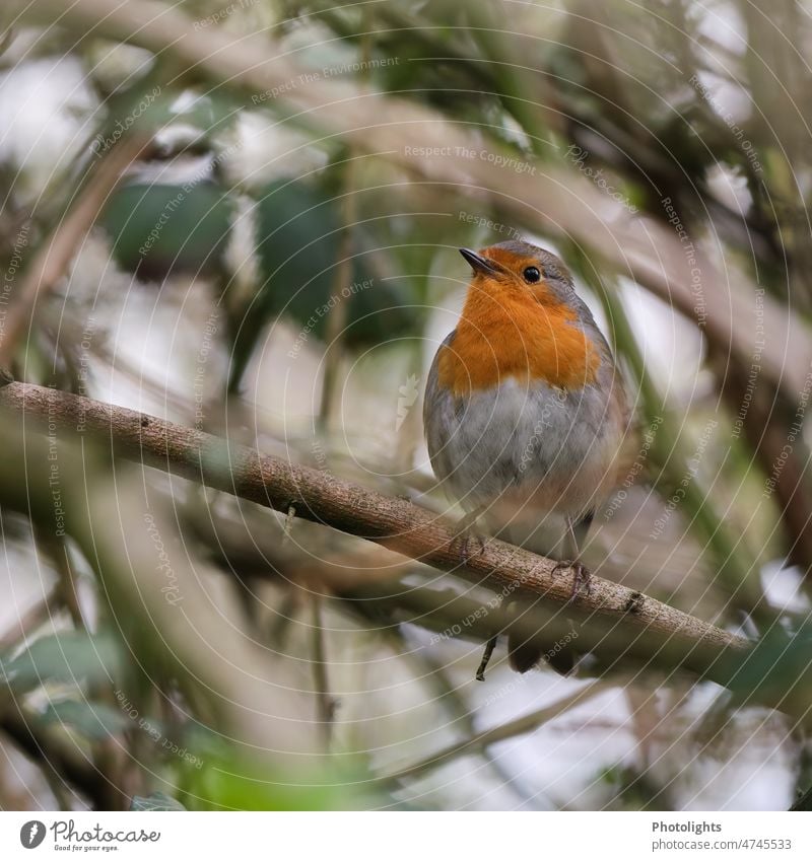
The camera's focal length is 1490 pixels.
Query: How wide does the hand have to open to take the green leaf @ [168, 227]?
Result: About 34 millimeters.
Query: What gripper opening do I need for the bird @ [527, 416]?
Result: About 65 millimeters.
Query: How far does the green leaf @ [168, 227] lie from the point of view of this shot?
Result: About 414 millimeters.
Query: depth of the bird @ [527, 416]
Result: About 466 millimeters.
